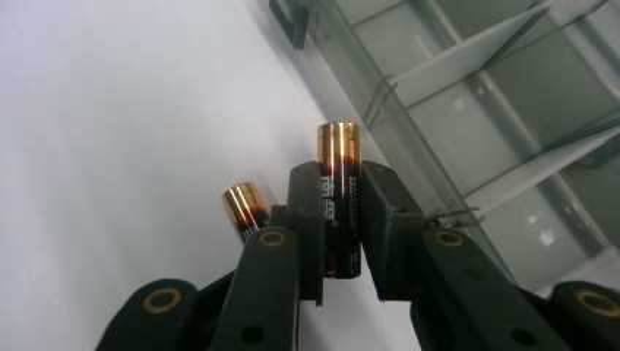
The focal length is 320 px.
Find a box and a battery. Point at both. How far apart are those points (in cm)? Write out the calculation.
Box: pixel (483, 138), depth ≈ 14.3 cm
Battery: pixel (338, 192), depth ≈ 9.7 cm
Difference in the image plane ≈ 7.3 cm
Depth difference = 14.3 - 9.7 = 4.6 cm
Straight-line distance = √(difference in the image plane² + depth difference²) = √(7.3² + 4.6²) = 8.6 cm
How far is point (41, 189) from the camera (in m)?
0.139
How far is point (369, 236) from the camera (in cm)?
8.9
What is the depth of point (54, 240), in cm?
13.4
